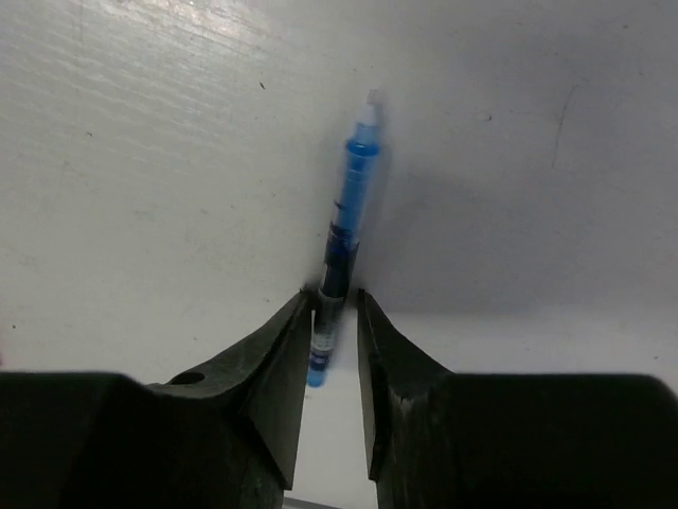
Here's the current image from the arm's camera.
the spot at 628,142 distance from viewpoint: 10.4 centimeters
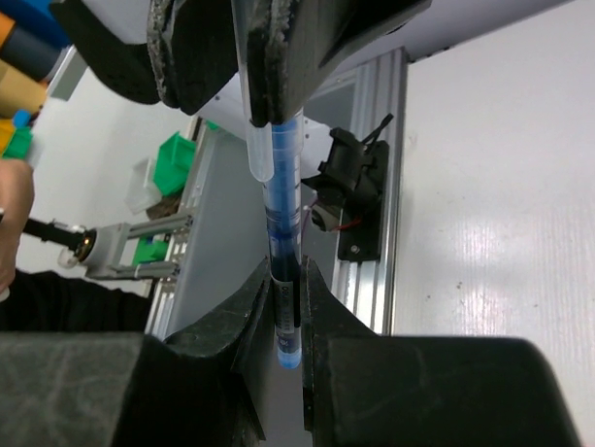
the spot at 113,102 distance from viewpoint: 219.4 centimeters
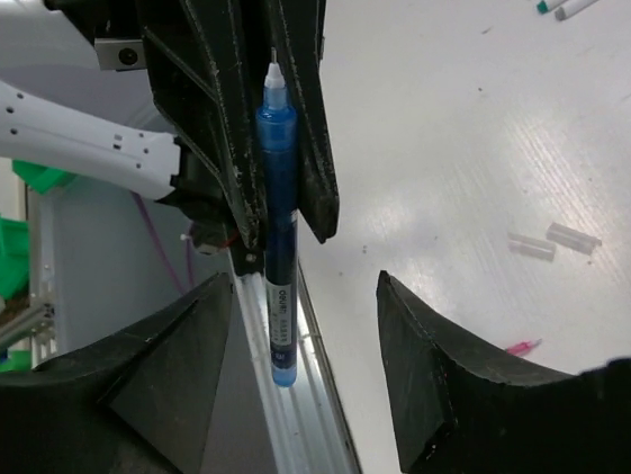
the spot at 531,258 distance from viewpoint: 41.7 centimeters
